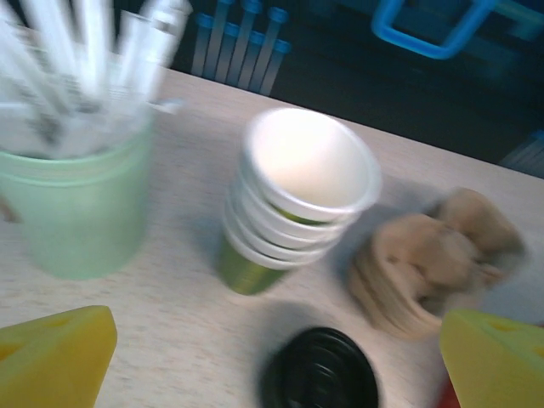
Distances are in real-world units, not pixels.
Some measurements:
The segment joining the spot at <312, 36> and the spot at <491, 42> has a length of 26.0 centimetres.
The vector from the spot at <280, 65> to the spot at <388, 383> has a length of 43.8 centimetres.
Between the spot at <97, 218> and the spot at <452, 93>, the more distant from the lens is the spot at <452, 93>.
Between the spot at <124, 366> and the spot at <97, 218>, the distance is 12.6 centimetres.
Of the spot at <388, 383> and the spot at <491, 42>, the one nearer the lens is the spot at <388, 383>.
